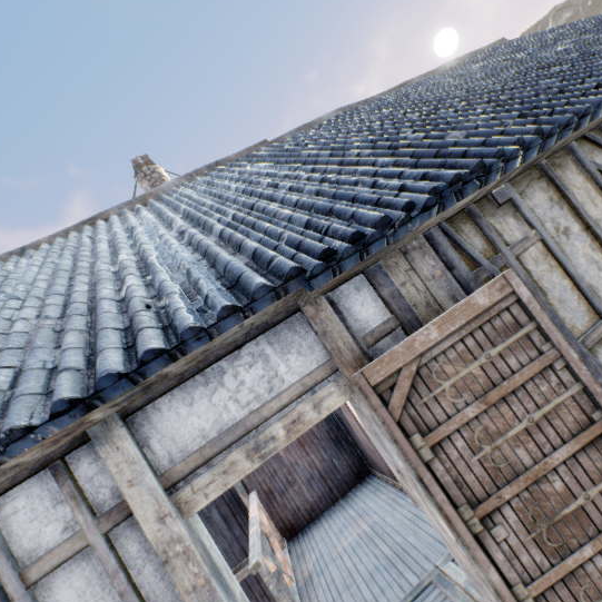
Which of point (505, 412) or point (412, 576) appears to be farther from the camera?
point (412, 576)

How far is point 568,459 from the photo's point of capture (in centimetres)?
198

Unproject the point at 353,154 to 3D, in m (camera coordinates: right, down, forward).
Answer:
(0.50, -1.38, 3.38)

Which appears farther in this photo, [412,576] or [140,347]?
[412,576]

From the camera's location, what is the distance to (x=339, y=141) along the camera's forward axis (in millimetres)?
4109

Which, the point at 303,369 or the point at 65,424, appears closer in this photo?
the point at 65,424

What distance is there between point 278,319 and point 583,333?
2341 mm

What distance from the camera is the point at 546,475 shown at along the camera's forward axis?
1.98 metres

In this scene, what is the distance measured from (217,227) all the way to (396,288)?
1445 millimetres

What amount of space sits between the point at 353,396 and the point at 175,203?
10.9ft

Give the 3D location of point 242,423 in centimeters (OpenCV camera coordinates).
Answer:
(-34, 73, 210)

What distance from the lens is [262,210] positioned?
112 inches

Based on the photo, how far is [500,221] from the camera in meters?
2.78

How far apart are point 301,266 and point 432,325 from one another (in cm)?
96

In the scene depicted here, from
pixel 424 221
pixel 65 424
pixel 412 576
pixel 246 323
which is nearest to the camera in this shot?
pixel 65 424

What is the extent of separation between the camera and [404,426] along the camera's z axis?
2.10 meters

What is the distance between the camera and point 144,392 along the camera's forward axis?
6.22ft

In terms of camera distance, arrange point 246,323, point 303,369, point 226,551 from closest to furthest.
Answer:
point 246,323
point 303,369
point 226,551

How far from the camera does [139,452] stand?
6.46 ft

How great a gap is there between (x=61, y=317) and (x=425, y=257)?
2540 mm

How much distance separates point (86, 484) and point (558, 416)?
8.90ft

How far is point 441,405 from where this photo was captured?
2.09 m

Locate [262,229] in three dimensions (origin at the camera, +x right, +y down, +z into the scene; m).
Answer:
(-0.25, -0.48, 2.44)
